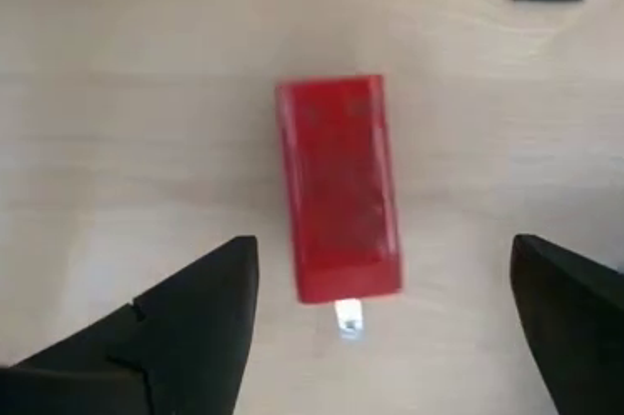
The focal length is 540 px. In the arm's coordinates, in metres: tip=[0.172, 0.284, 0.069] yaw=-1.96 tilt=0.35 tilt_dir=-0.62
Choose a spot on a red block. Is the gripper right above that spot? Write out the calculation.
Red block: pixel (337, 187)
Where the gripper would land: (367, 241)
Offset right in the picture ≈ -0.008 m
Offset up in the picture ≈ 0.013 m
Picture right, in the arm's axes = (cos(yaw), sin(yaw)) = (cos(-1.96), sin(-1.96)) = (-0.379, -0.925)
Picture up, in the arm's axes = (-sin(yaw), cos(yaw)) = (0.925, -0.379)
Move = offset right · picture right + offset up · picture up = -0.008 · (-0.379, -0.925) + 0.013 · (0.925, -0.379) = (0.015, 0.002) m
New position = tip + move = (0.172, 0.284) + (0.015, 0.002) = (0.187, 0.286) m
Distance to move = √(0.015² + 0.002²) = 0.015 m
Lined up (within 0.02 m)? 0.015 < 0.02, so yes
